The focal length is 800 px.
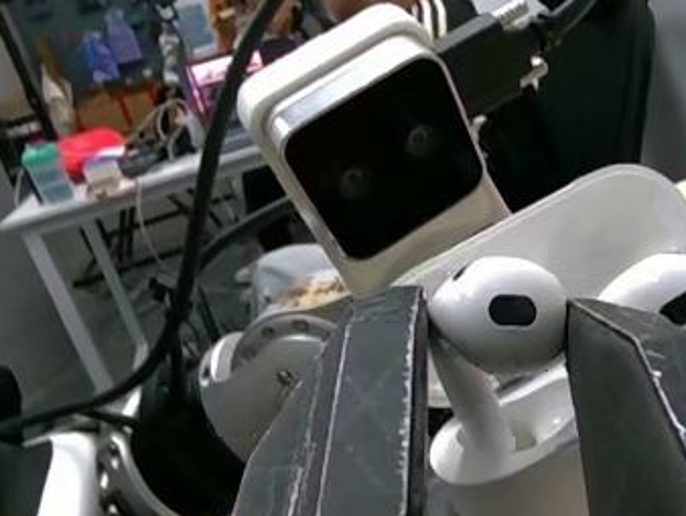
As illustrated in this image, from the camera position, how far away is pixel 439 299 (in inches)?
4.18

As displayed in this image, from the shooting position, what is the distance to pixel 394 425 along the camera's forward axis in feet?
0.217

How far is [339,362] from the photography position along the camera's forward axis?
0.075 metres

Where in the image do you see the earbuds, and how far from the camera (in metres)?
[490, 305], 0.099 metres

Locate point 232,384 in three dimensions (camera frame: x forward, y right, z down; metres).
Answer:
(0.279, -0.037, 0.043)

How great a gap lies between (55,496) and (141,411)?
0.152ft

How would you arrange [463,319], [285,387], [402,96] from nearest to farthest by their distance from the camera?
[463,319], [402,96], [285,387]

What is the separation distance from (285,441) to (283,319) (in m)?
0.207

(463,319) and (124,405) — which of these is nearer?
(463,319)

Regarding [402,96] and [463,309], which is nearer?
[463,309]

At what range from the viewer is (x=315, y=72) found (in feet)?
0.579

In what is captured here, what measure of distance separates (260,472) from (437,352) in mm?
53

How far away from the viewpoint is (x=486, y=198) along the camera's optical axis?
0.197 meters

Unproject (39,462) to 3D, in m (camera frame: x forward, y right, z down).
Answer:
(0.322, -0.116, 0.079)

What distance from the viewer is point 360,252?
19.7 cm

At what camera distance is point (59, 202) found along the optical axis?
6.065 ft

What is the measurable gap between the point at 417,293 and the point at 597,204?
5.3 centimetres

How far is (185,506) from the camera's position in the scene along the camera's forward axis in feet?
1.018
